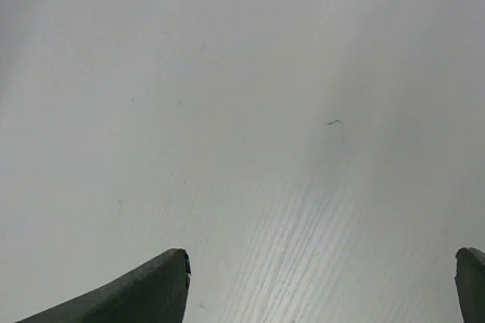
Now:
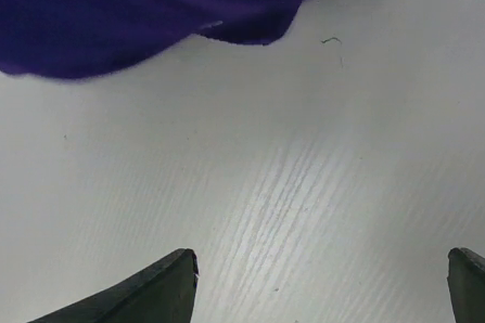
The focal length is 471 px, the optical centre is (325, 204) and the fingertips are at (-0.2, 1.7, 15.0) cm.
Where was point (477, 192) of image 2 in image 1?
[454, 234]
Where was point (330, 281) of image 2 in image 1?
[338, 311]
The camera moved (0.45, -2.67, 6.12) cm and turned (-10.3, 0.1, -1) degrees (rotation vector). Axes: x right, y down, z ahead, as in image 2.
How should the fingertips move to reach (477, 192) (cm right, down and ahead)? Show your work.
Same point in image 1: (454, 234)
Lens distortion: small
Corrected for the turn = (454, 234) rotated by (10.3, -0.1, 1) degrees = (454, 151)
Disparity in y = 151 − 192 = -41 px
Pixels from centre = 151 − 204 = -53 px
Depth = (focal length × move down − pixels from centre × move ahead) / disparity = (471 × (-2.67) − (-53) × 6.12) / (-41) = (-1257.57 − (-324.36)) / (-41) = -933.21 / (-41) = 22.8 cm
Right of the camera = (x − centre x) × depth / focal length = (477 − 325) × 22.8 / 471 = 7.4 cm
Down from the camera = (y − centre y) × depth / focal length = (192 − 204) × 22.8 / 471 = -0.6 cm
Offset = (right, down, depth) − fingertips = (7.4, -0.6, 22.8) − (-0.2, 1.7, 15.0) = (7.6, -2.3, 7.8) cm
Between the fingers? no
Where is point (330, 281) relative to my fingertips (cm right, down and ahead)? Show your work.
Same point in image 1: (338, 311)
Lens distortion: small
Corrected for the turn = (338, 311) rotated by (10.3, -0.1, 1) degrees = (336, 225)
Disparity in y = 225 − 281 = -56 px
Pixels from centre = 225 − 204 = 21 px
Depth = (focal length × move down − pixels from centre × move ahead) / disparity = (471 × (-2.67) − 21 × 6.12) / (-56) = (-1257.57 − 128.52) / (-56) = -1386.09 / (-56) = 24.8 cm
Right of the camera = (x − centre x) × depth / focal length = (330 − 325) × 24.8 / 471 = 0.3 cm
Down from the camera = (y − centre y) × depth / focal length = (281 − 204) × 24.8 / 471 = 4.1 cm
Offset = (right, down, depth) − fingertips = (0.3, 4.1, 24.8) − (-0.2, 1.7, 15.0) = (0.5, 2.4, 9.8) cm
Between the fingers? no
